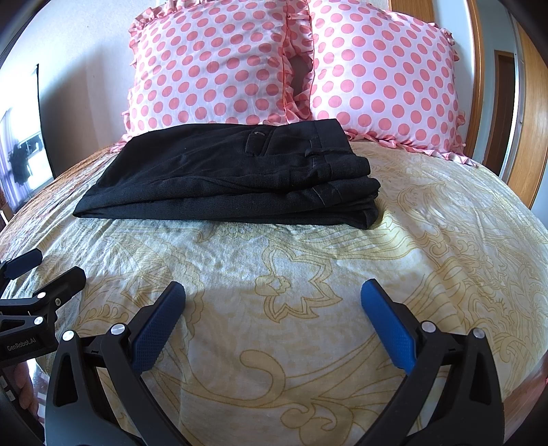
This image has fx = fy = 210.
In terms of distance to the camera, between the surface at x=357, y=368 and the surface at x=348, y=116 the larger belongs to the surface at x=348, y=116.
In terms of distance to the camera, between the surface at x=446, y=164 and the surface at x=447, y=250 the larger belongs to the surface at x=446, y=164.
In terms of distance to the camera, between the surface at x=291, y=349 and the surface at x=316, y=256 the larger belongs to the surface at x=316, y=256.
The distance from the camera to the surface at x=290, y=294 is 11.3 cm.
From the surface at x=291, y=349 to the surface at x=290, y=294 it is 3.3 cm.
